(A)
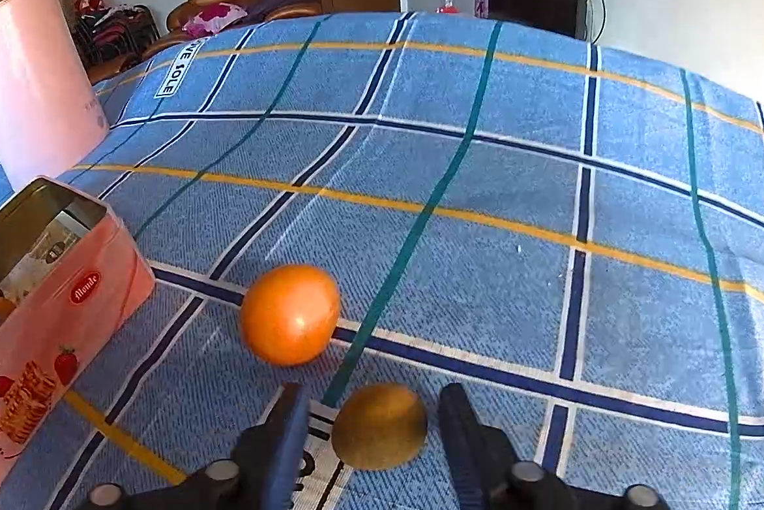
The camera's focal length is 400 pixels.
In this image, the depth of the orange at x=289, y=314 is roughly 13 centimeters.
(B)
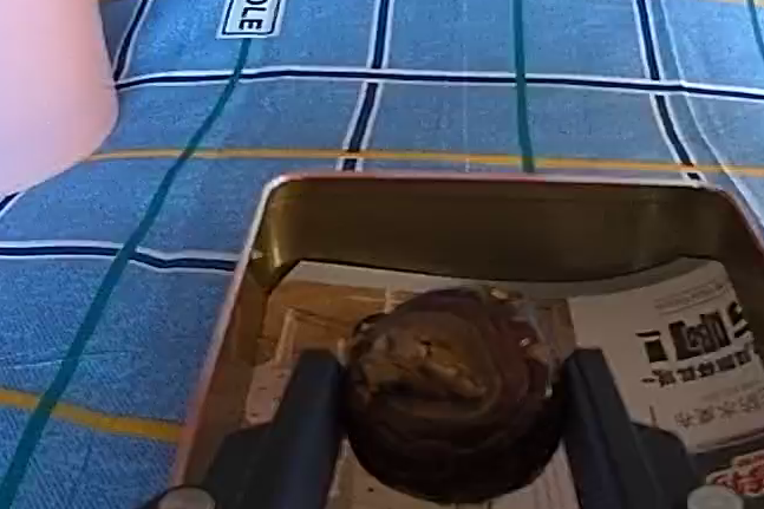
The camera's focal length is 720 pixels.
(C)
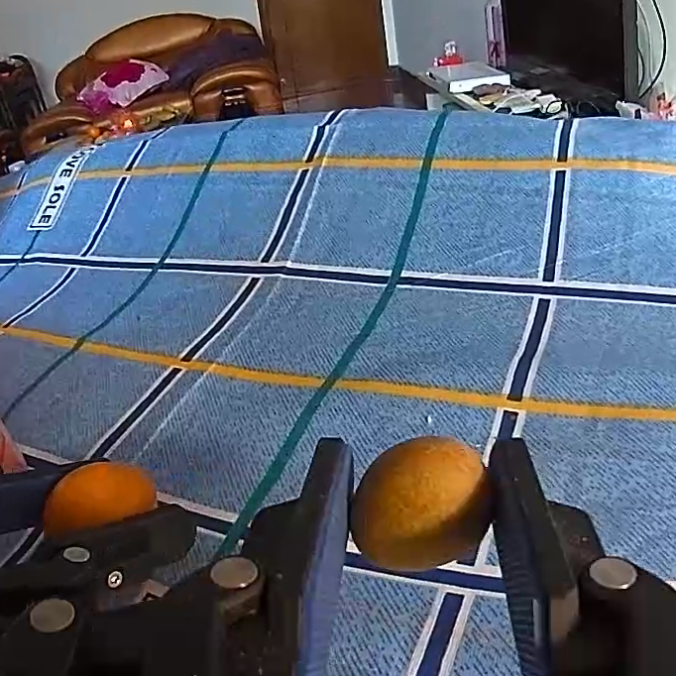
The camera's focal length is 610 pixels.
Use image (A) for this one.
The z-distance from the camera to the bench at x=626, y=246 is 17 centimeters.
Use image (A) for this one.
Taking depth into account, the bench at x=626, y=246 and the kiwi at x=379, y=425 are 15 centimeters apart.
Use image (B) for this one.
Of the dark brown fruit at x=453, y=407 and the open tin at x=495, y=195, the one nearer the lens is the dark brown fruit.
